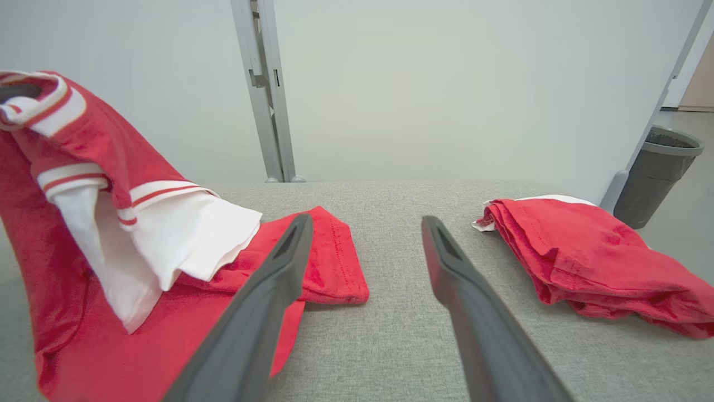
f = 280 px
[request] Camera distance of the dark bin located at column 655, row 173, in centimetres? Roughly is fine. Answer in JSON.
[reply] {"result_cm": 81}
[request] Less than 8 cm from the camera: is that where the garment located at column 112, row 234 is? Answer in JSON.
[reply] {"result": false}
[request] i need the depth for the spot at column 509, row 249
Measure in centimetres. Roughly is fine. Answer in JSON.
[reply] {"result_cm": 28}
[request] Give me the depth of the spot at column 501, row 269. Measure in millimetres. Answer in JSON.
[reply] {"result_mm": 260}
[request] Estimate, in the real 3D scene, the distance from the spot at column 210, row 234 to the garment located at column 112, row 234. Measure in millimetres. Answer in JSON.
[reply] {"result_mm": 68}
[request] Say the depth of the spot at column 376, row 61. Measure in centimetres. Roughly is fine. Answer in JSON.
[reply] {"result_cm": 61}
